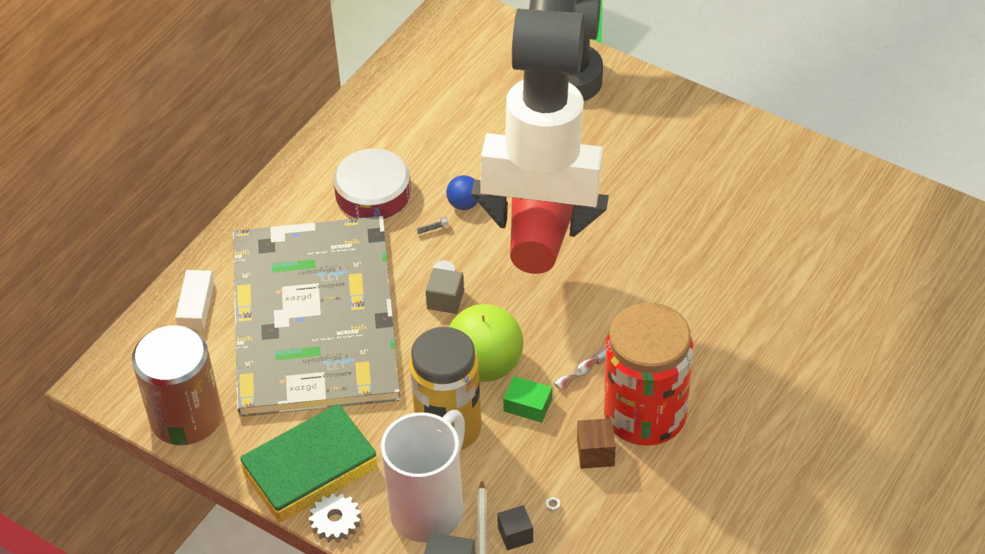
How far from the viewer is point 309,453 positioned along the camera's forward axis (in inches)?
72.52

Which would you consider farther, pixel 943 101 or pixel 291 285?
pixel 943 101

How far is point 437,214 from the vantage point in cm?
207.6

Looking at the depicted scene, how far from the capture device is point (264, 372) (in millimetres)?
1923

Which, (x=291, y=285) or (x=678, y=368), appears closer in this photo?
(x=678, y=368)

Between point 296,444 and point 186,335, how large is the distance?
0.500 feet

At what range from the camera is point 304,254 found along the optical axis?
202.4 cm

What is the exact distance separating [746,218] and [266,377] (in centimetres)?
55.8

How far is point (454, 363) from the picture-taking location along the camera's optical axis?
5.839 feet

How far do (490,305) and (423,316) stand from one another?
105 mm

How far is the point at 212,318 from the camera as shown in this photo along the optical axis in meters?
1.990

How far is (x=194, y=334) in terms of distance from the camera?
6.026ft

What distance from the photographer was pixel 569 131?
1.800 m

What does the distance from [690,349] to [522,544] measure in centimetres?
24.8

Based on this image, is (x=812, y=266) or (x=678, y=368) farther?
(x=812, y=266)

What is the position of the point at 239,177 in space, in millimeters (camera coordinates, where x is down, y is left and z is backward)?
(-133, 338, -2497)

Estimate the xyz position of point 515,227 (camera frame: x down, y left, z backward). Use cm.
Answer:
(-5.1, -2.3, -191.6)

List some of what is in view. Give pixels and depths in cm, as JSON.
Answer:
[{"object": "cup", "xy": [537, 233], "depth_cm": 189.6}, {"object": "can", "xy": [177, 384], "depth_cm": 180.5}]
